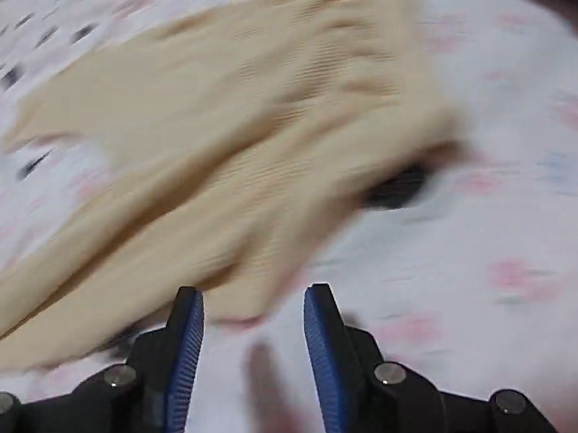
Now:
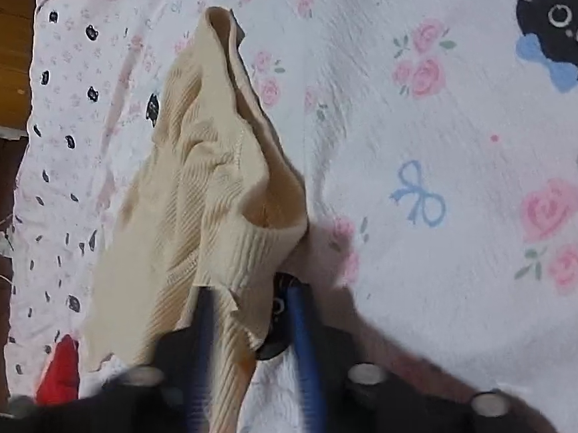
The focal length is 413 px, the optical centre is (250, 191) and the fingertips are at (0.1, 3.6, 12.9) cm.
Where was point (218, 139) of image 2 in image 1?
[382, 39]
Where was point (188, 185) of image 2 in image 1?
[322, 50]
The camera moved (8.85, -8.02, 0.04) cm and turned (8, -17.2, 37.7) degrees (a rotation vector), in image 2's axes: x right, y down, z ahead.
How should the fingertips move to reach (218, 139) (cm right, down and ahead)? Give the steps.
Same point in image 1: (382, 39)
Lens distortion: noticeable, but triangulation still works here
Without the rotation = (382, 39) rotated by (-8, 17.2, -37.7) degrees = (399, -5)
Shift in x = 399 - 218 = 181 px
Pixels from centre = 399 - 250 = 149 px
Depth = (focal length × move right - pixels from centre × move ahead) / shift = (413 × 8.85 - 149 × 0.04) / 181 = (3655.05 - 5.96) / 181 = 3649.09 / 181 = 20.2 cm
Right of the camera = (x - centre x) × depth / focal length = (218 - 250) × 20.2 / 413 = -1.6 cm
Down from the camera = (y - centre y) × depth / focal length = (139 - 191) × 20.2 / 413 = -2.5 cm
Offset = (right, down, depth) - fingertips = (-1.6, -2.5, 20.2) - (0.1, 3.6, 12.9) = (-1.7, -6.1, 7.3) cm
Between the fingers? no
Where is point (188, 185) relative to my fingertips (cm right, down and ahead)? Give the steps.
Same point in image 1: (322, 50)
Lens distortion: small
Without the rotation = (322, 50) rotated by (-8, 17.2, -37.7) degrees = (355, 47)
Shift in x = 355 - 188 = 167 px
Pixels from centre = 355 - 250 = 105 px
Depth = (focal length × move right - pixels from centre × move ahead) / shift = (413 × 8.85 - 105 × 0.04) / 167 = (3655.05 - 4.2) / 167 = 3650.85 / 167 = 21.9 cm
Right of the camera = (x - centre x) × depth / focal length = (188 - 250) × 21.9 / 413 = -3.3 cm
Down from the camera = (y - centre y) × depth / focal length = (185 - 191) × 21.9 / 413 = -0.3 cm
Offset = (right, down, depth) - fingertips = (-3.3, -0.3, 21.9) - (0.1, 3.6, 12.9) = (-3.4, -3.9, 9.0) cm
Between the fingers? no
